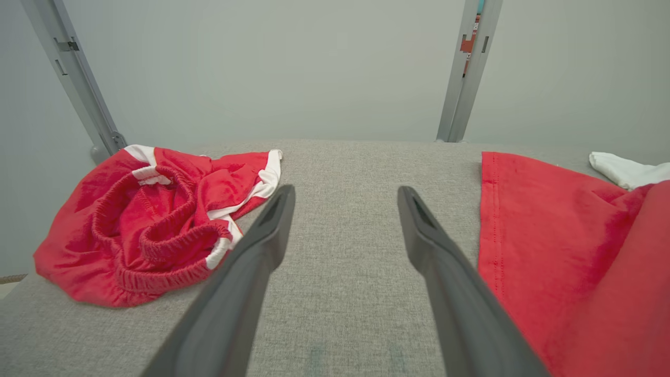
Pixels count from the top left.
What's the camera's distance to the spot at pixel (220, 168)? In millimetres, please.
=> 308
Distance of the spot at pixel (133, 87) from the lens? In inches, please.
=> 26.6
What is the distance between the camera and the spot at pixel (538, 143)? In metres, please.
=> 0.691
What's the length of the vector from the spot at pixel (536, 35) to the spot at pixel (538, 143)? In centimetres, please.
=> 28.6
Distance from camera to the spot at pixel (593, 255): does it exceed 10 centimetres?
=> Yes
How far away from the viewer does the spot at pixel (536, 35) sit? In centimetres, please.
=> 55.4
